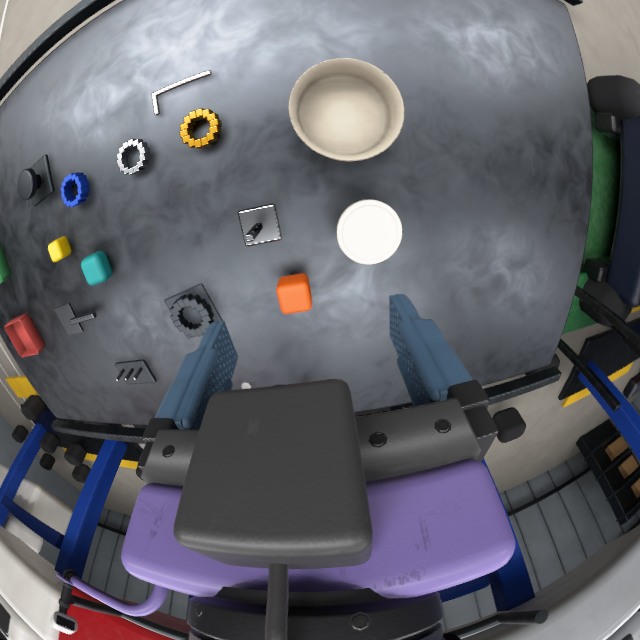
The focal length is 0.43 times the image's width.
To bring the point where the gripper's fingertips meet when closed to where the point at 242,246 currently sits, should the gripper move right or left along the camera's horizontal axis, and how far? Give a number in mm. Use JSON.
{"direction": "left", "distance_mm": 102}

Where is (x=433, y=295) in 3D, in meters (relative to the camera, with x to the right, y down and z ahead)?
(0.183, -0.040, 0.414)

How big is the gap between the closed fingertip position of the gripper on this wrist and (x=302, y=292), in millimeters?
201

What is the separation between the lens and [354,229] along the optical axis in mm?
309

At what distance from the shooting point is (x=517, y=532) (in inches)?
107.40

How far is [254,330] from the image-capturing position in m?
0.434

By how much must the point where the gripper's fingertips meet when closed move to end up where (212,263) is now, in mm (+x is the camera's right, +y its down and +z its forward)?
(-150, -87, 213)

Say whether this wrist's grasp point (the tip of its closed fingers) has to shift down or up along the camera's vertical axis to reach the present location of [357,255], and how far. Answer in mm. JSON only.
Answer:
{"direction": "up", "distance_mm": 84}

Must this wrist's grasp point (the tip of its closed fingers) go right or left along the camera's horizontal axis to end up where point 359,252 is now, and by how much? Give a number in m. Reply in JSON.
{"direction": "right", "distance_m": 0.055}

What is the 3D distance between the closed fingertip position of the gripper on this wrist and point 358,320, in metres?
0.283

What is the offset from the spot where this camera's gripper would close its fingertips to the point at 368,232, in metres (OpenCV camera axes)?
(0.065, -0.109, 0.154)

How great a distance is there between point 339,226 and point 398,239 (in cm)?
7.5

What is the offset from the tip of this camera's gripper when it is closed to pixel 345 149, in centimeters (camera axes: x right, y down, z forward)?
(3.9, -22.0, 13.9)

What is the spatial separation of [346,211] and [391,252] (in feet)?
0.251

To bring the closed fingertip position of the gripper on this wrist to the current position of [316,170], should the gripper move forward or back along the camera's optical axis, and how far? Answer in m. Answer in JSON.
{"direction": "forward", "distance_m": 0.155}

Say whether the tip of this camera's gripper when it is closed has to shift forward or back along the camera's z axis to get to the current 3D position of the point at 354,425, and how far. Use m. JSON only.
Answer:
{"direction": "back", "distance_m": 0.112}

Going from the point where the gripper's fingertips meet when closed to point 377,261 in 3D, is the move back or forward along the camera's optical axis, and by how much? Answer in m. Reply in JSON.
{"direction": "forward", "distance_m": 0.172}

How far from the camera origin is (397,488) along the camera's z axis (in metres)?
0.051

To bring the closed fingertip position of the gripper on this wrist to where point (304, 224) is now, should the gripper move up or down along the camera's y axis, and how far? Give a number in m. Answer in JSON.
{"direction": "up", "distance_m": 0.133}

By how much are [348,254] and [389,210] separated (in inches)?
2.89
